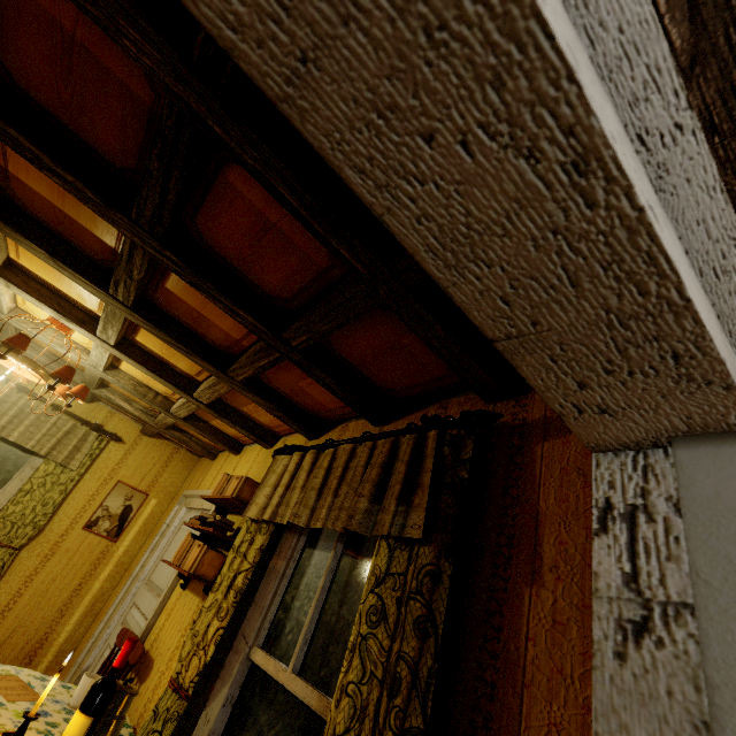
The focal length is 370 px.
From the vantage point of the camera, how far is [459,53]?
0.30 meters

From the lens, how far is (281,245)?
164 cm

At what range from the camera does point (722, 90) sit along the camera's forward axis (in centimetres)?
74

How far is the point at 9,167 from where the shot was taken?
73.0 inches

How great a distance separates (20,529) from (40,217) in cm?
386

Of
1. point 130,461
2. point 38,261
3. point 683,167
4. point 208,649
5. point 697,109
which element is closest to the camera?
point 683,167

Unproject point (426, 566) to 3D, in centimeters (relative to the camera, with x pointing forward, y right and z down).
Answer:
(130, 20, 70)

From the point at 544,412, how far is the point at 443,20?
151 centimetres

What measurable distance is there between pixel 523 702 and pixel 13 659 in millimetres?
5505

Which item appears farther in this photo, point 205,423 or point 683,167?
point 205,423

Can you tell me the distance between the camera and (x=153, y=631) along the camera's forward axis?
299 centimetres

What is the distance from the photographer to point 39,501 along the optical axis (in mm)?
4234

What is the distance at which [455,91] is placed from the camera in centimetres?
32

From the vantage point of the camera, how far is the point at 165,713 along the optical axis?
1916mm

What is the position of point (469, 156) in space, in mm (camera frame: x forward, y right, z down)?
(361, 100, -207)

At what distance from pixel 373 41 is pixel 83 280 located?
8.57 ft

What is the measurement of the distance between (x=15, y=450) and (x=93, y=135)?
181 inches

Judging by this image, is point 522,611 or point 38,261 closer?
point 522,611

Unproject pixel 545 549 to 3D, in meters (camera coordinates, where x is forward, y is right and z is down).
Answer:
(1.22, 0.59, 0.60)

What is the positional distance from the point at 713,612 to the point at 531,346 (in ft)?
1.21

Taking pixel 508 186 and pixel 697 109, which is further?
pixel 697 109

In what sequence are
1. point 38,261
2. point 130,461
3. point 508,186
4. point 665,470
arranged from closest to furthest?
point 508,186 < point 665,470 < point 38,261 < point 130,461

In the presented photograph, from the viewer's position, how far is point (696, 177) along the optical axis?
0.41 meters
